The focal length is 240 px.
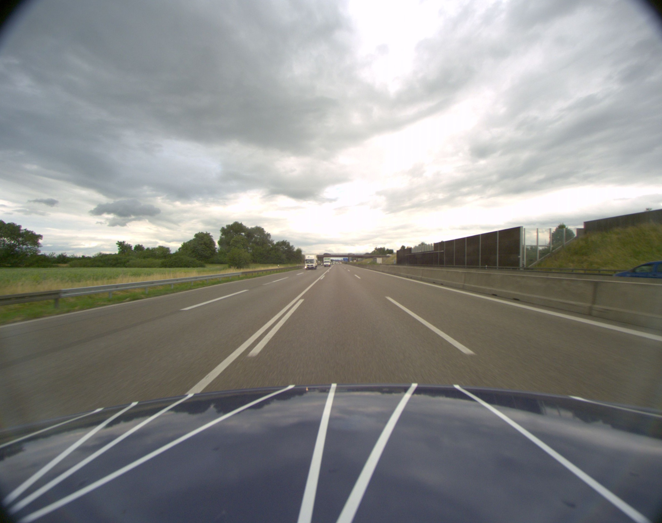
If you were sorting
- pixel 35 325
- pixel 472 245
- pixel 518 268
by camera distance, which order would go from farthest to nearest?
pixel 472 245 > pixel 518 268 > pixel 35 325

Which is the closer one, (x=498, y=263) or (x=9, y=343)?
(x=9, y=343)

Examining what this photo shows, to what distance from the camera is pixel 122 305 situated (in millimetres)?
10175

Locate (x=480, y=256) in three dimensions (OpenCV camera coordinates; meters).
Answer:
(28.61, -0.86, 45.22)

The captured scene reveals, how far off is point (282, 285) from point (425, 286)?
32.7 ft

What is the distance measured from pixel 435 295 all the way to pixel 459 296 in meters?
0.98

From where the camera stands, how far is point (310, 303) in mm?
9685

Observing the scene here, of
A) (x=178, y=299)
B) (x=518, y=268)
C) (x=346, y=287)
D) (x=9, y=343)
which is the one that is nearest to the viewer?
(x=9, y=343)

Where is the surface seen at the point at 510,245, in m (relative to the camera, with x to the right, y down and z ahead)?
(28.37, -2.48, 37.26)

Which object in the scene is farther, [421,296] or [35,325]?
[421,296]

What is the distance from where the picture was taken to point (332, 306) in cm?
891

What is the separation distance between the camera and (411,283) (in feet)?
54.8

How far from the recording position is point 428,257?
234 ft

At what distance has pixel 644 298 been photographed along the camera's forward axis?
491 cm

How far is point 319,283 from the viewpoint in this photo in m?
18.4

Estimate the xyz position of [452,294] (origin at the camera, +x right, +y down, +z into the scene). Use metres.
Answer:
(5.67, 1.53, 10.99)

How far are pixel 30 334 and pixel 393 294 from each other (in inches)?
469

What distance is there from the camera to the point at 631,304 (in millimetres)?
5096

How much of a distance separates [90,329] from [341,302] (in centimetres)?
765

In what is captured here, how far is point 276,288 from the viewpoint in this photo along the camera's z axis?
630 inches

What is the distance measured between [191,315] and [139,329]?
5.24ft

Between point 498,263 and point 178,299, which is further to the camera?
point 498,263

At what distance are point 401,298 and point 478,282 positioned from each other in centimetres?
384
